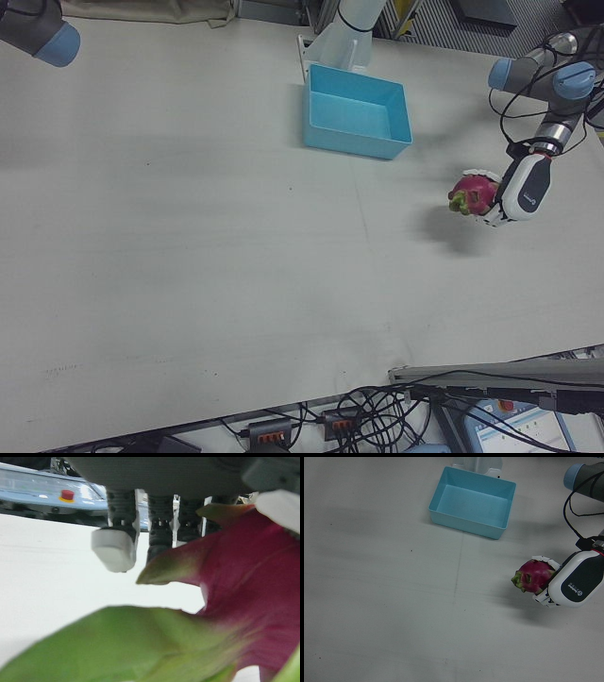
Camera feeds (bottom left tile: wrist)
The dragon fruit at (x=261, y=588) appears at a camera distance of 9.9 cm.
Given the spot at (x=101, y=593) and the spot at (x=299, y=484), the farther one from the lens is the spot at (x=101, y=593).
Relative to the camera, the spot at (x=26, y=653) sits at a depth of 8.5 cm.
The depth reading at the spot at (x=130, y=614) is 9.1 cm.
